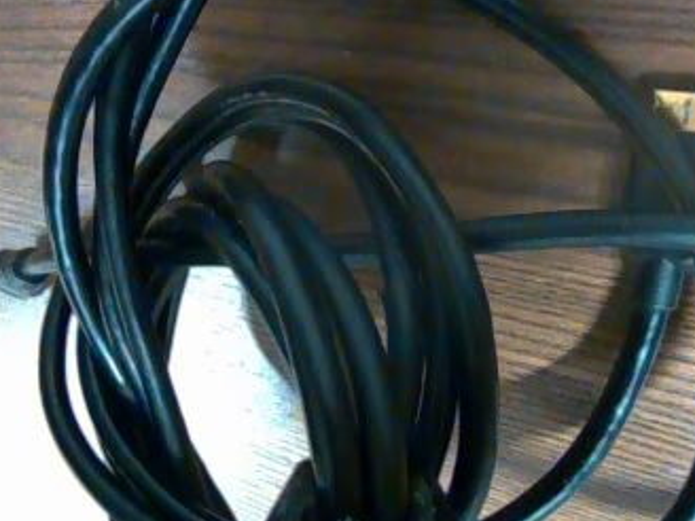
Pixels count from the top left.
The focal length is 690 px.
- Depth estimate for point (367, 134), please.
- around 0.112 m
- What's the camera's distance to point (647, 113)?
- around 0.107 m
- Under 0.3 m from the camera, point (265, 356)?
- yes
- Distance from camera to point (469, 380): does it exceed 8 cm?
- yes
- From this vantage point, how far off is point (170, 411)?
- around 0.141 m
